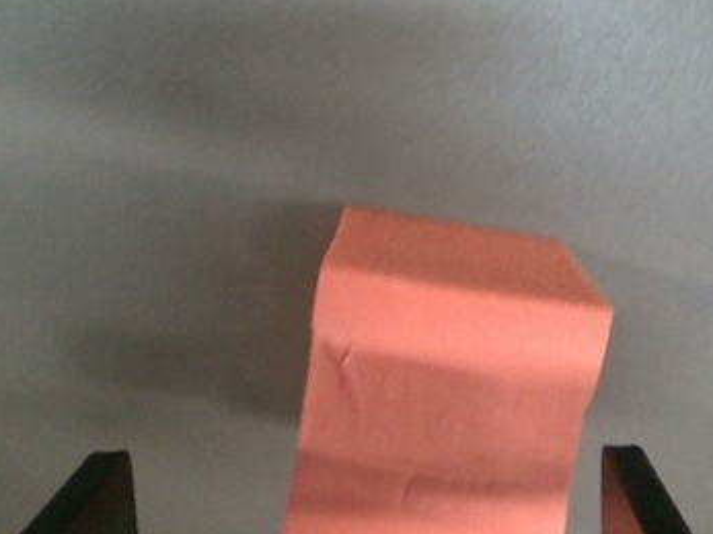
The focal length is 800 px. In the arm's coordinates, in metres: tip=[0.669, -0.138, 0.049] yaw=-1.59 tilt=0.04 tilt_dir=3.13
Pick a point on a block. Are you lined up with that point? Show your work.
Block: pixel (448, 399)
Spot straight below the gripper: (369, 465)
Offset right in the image: about 0.016 m
Offset up in the image: about 0.016 m
Image right, in the arm's axes = (cos(yaw), sin(yaw)) = (cos(-1.59), sin(-1.59)) = (-0.019, -1.000)
Image up, in the arm's axes = (-sin(yaw), cos(yaw)) = (1.000, -0.019)
Move = offset right * image right + offset up * image up = 0.016 * (-0.019, -1.000) + 0.016 * (1.000, -0.019) = (0.016, -0.016) m
Target = tip + move = (0.669, -0.138) + (0.016, -0.016) = (0.685, -0.154) m
Distance to move = sqrt(0.016^2 + (-0.016)^2) = 0.023 m
Lined up (within 0.02 m)? 0.023 >= 0.02, so no
